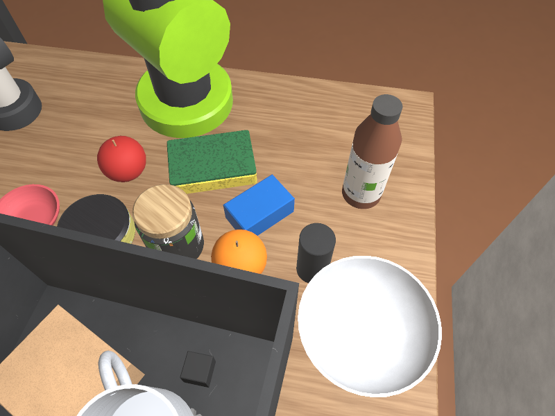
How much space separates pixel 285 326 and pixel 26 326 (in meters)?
0.334

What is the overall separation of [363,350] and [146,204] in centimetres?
28.1

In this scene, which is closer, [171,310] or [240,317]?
[240,317]

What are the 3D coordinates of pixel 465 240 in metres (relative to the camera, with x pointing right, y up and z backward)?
(0.576, -0.101, -1.392)

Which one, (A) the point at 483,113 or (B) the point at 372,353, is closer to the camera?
(B) the point at 372,353

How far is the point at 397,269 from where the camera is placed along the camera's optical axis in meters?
0.499

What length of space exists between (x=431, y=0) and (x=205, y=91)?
1736mm

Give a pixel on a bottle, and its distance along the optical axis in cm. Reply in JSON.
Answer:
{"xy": [373, 153], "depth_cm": 49.1}

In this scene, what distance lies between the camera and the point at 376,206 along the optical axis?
1.942ft

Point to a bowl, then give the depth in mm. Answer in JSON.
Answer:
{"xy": [370, 326], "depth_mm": 507}

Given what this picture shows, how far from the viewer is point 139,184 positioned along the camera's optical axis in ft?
1.994

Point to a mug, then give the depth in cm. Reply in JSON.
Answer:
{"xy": [128, 398], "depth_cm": 43.2}

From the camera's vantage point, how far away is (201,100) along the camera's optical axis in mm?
638

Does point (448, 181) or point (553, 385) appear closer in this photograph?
point (553, 385)

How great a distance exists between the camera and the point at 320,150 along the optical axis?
0.638 m

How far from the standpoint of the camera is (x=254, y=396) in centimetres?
47.1

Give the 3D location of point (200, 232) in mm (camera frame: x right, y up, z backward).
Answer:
(-90, -29, -535)

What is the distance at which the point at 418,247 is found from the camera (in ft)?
1.843

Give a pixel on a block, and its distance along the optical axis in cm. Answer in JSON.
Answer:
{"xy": [198, 369], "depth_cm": 45.8}

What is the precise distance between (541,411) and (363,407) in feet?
1.570

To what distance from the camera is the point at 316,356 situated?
467 millimetres
